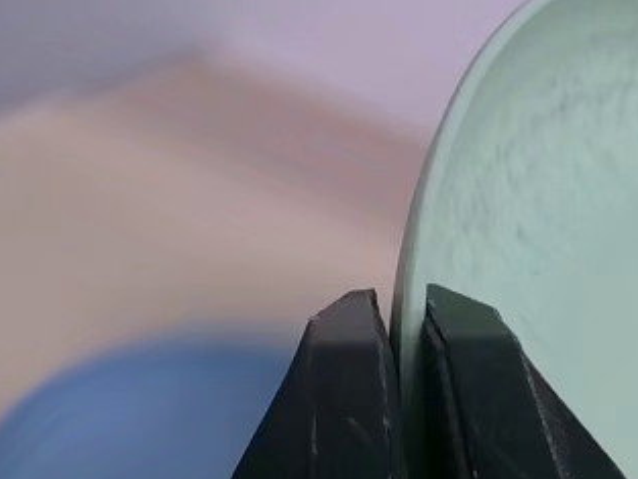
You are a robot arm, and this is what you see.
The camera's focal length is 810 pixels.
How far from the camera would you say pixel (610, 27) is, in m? 0.146
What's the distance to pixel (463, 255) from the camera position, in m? 0.119
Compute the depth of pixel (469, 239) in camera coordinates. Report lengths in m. 0.121
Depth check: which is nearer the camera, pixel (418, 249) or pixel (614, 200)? pixel (418, 249)
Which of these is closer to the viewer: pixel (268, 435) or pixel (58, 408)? pixel (268, 435)
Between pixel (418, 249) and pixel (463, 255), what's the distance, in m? 0.027
